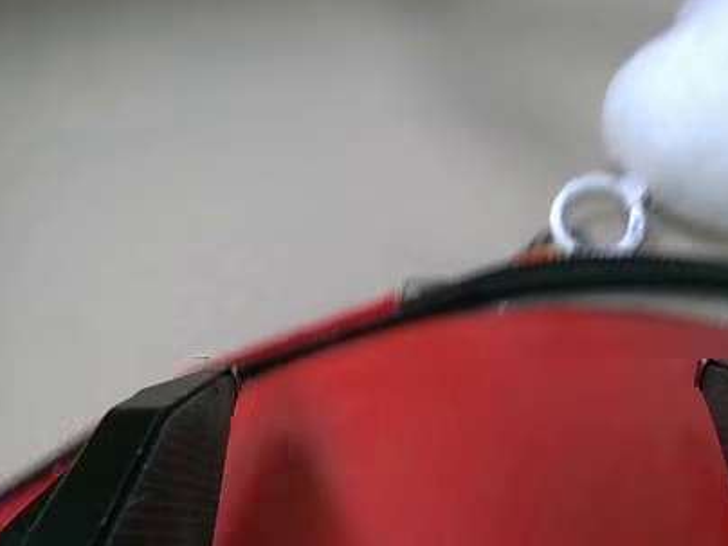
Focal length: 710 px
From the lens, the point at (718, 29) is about 5.9 inches away.
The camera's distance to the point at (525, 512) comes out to 3.7 inches.
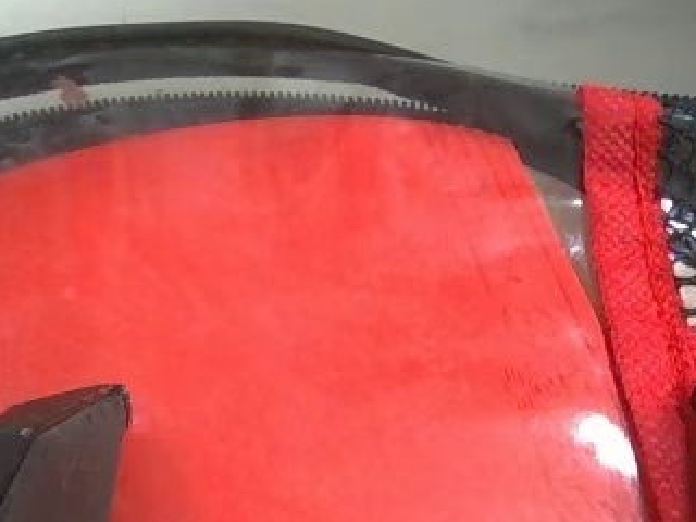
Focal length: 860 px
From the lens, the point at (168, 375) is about 4.5 inches away.
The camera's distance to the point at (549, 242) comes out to 4.8 inches.
